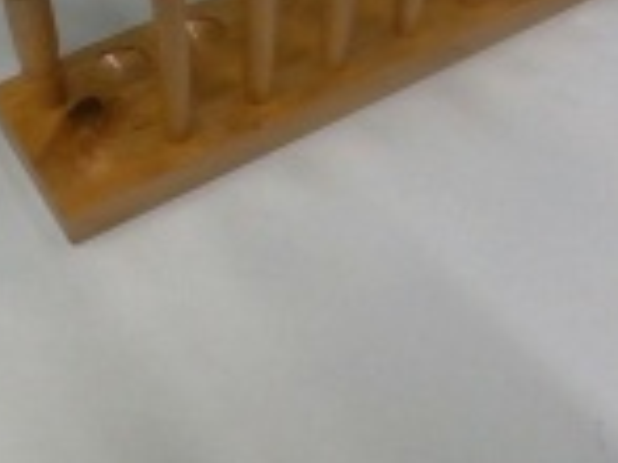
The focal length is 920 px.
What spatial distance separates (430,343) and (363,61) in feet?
0.329

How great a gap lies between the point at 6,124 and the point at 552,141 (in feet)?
0.585

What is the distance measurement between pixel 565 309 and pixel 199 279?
4.03 inches

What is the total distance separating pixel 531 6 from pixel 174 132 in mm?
141

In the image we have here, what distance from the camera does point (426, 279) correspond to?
0.277 metres

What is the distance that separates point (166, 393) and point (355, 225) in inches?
3.13

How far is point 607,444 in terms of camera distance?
24.9 centimetres

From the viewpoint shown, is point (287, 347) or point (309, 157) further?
point (309, 157)

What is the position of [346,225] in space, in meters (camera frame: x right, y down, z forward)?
(0.010, -0.002, 0.288)

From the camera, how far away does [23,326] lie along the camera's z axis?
10.19 inches

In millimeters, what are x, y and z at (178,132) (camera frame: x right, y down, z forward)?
(-41, -31, 282)

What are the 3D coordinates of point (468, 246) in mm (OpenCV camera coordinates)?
(46, 4, 285)

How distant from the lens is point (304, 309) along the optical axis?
268 millimetres

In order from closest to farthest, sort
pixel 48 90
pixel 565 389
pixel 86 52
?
pixel 565 389, pixel 48 90, pixel 86 52

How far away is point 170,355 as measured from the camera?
0.256 metres

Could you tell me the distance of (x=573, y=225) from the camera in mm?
292

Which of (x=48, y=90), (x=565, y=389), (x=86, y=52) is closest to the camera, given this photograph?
(x=565, y=389)

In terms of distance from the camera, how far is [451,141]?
311 mm

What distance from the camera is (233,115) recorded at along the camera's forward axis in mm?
293

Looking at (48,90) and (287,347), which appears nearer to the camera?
(287,347)

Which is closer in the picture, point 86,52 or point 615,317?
point 615,317

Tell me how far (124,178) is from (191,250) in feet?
0.098

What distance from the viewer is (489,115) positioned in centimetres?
31.9
